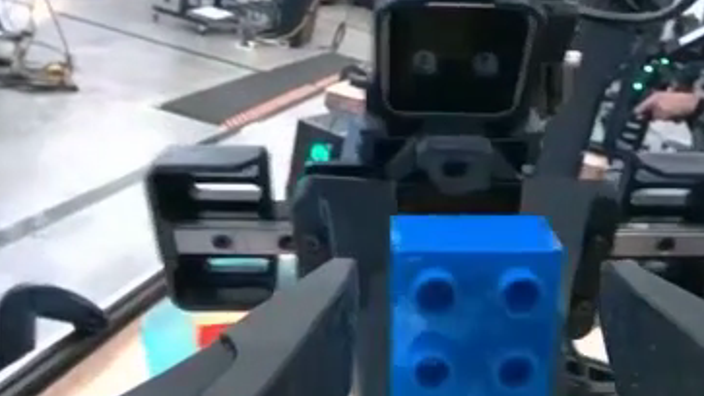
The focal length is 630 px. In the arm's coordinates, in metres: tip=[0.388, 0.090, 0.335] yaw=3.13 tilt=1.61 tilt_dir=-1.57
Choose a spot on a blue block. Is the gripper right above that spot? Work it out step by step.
Blue block: at (474, 263)
Where the gripper would land: (491, 291)
Offset right in the image ≈ -0.005 m
Offset up in the image ≈ -0.001 m
Image right, in the arm's axes = (cos(yaw), sin(yaw)) = (cos(3.13), sin(3.13)) = (-1.000, 0.012)
Image up, in the arm's axes = (-sin(yaw), cos(yaw)) = (-0.012, -1.000)
Move = offset right × image right + offset up × image up = -0.005 × (-1.000, 0.012) + (-0.001) × (-0.012, -1.000) = (0.005, 0.001) m
New position = tip + move = (0.388, 0.090) + (0.005, 0.001) = (0.393, 0.091) m
Length of the move = √(0.005² + 0.001²) = 0.005 m
Lined up (within 0.02 m)? 0.005 < 0.02, so yes
